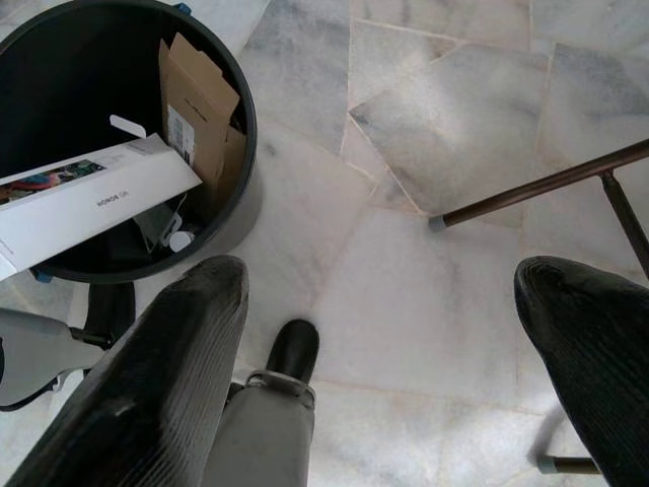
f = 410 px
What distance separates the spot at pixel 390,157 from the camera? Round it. 70 centimeters
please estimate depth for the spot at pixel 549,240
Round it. 69 centimeters
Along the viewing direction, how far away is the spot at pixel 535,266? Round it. 9 centimeters
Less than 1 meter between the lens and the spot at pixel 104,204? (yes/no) Yes
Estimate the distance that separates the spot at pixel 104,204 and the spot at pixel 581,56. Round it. 79 centimeters
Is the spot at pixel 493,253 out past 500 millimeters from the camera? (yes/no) Yes
